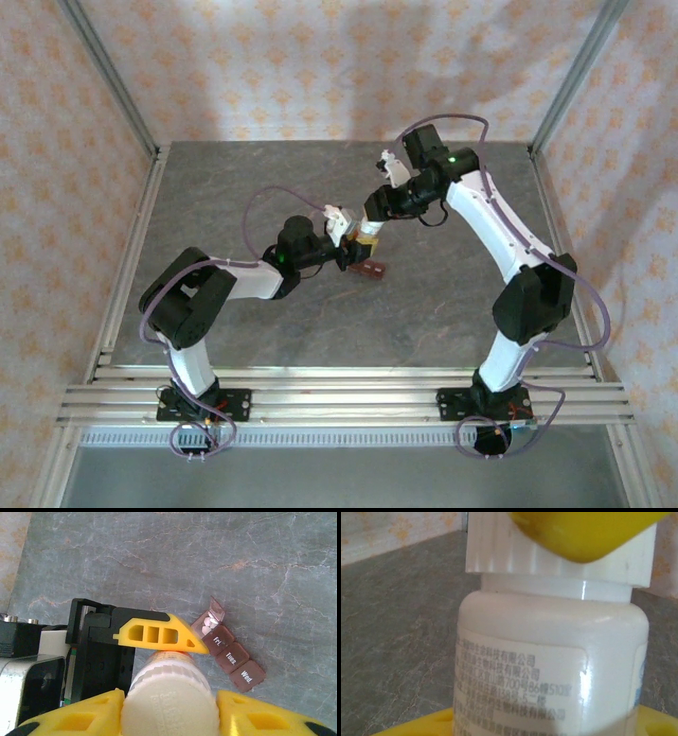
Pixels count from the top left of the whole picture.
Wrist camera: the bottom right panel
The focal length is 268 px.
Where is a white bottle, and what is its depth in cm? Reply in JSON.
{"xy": [547, 675], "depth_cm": 5.3}
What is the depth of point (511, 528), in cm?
5.6
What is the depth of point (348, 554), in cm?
46.6
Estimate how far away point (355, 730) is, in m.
0.231
